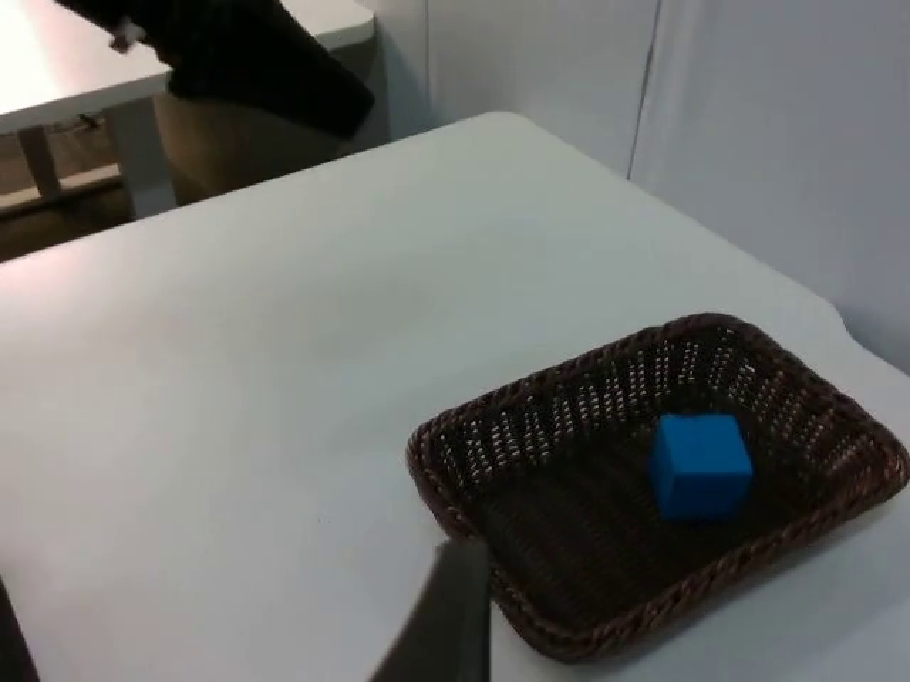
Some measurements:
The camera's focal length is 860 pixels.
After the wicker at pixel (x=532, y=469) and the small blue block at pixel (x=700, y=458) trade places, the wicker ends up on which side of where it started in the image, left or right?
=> right
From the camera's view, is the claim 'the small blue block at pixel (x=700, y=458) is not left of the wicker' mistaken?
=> no
